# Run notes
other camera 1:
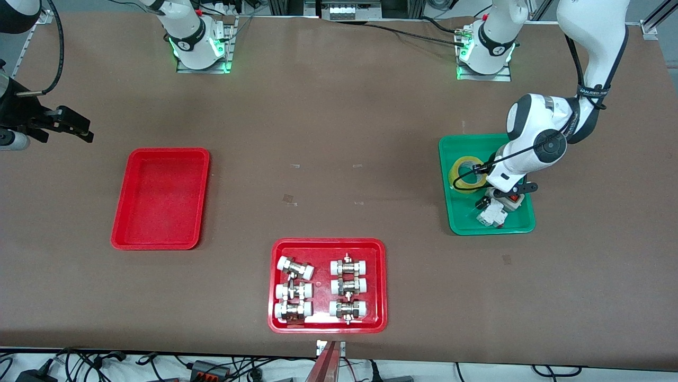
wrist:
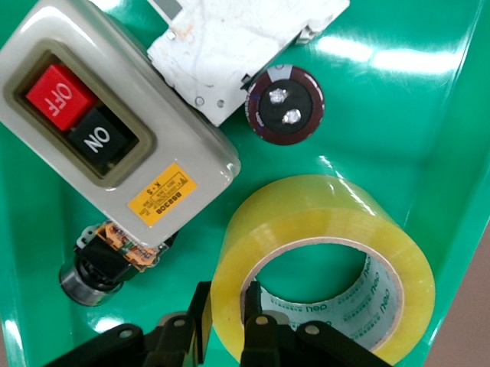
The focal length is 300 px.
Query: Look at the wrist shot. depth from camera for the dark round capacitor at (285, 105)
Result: Approximately 112mm.
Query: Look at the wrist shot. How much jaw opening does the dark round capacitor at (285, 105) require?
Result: Approximately 29mm.
